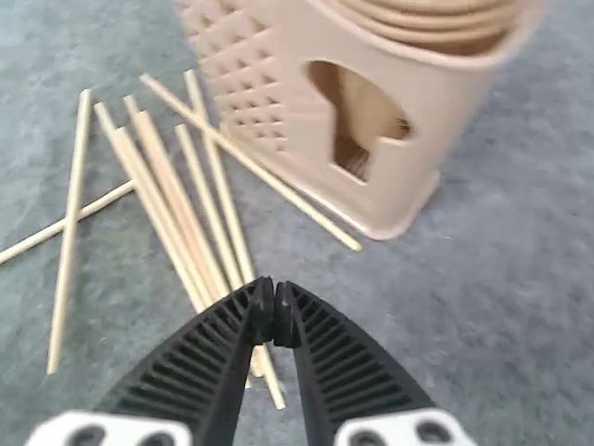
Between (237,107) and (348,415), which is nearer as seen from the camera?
(348,415)

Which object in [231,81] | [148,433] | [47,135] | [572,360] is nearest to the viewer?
[148,433]

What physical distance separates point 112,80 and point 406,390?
0.309m

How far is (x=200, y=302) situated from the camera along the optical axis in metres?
0.249

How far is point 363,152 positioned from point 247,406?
0.493ft

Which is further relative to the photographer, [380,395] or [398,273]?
[398,273]

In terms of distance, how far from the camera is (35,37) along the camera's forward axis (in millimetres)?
325

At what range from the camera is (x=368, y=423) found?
75 mm

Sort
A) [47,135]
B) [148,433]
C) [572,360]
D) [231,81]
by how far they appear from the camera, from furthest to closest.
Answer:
[47,135] > [572,360] > [231,81] > [148,433]

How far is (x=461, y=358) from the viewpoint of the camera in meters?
0.237

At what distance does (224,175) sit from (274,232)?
2.08 inches

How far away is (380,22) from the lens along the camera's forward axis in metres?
0.122

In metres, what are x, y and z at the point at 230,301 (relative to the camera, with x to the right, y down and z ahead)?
(-0.022, 0.022, 0.120)

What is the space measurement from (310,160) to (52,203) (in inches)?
6.86

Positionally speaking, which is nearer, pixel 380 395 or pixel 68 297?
pixel 380 395

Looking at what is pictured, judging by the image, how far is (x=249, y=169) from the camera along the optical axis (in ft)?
0.924

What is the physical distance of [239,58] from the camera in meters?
0.188

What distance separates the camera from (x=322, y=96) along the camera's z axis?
17.4 cm

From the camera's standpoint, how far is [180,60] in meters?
0.314

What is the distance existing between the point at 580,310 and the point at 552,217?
0.059 metres

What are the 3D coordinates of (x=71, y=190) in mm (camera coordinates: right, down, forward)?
(-155, -21, 276)

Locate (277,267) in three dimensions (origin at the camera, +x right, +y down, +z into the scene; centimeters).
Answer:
(-1.7, 2.7, 25.7)

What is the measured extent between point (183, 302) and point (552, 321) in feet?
0.710
